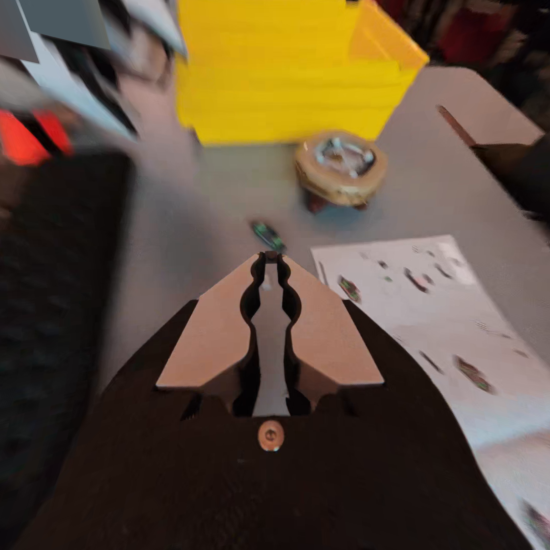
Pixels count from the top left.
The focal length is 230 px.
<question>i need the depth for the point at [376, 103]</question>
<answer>29.8 cm</answer>
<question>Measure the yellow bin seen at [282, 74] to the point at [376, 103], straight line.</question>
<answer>13.1 cm</answer>
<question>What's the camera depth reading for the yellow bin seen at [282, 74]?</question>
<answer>25.4 cm</answer>
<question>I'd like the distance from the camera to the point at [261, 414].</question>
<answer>17.5 cm</answer>
